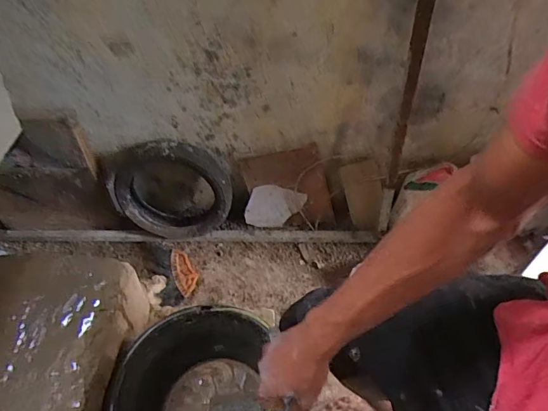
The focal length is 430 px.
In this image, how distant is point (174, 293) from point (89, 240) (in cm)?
57.3

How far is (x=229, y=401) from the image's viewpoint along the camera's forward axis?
0.83m

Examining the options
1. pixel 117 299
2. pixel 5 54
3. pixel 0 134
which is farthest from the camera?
pixel 0 134

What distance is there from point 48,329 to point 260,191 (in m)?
1.29

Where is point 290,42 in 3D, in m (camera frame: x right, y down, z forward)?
(0.051, -0.516, 1.374)

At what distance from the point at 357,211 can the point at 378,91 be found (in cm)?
66.9

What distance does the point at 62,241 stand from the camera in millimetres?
2204

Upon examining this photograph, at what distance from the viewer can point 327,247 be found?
6.478 feet

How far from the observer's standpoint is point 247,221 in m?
2.03

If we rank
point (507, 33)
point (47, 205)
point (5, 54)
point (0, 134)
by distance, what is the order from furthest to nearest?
point (47, 205) > point (0, 134) > point (5, 54) > point (507, 33)

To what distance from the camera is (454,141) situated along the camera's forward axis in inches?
65.39

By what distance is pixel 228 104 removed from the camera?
1.68 metres

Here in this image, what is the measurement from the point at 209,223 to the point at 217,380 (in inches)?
47.75

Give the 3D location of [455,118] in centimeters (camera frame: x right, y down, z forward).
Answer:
(66.3, -31.9, 158.7)

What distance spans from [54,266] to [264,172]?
45.26 inches

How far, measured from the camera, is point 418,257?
0.46 m

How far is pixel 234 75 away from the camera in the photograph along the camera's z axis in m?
1.55

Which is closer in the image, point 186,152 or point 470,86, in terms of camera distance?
point 470,86

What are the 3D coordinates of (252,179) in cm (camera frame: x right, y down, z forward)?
(-9.5, -11.4, 187.5)

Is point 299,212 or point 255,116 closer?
point 255,116

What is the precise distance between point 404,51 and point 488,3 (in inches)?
11.08

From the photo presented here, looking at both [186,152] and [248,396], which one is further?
[186,152]

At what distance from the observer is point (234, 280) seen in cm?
191.5
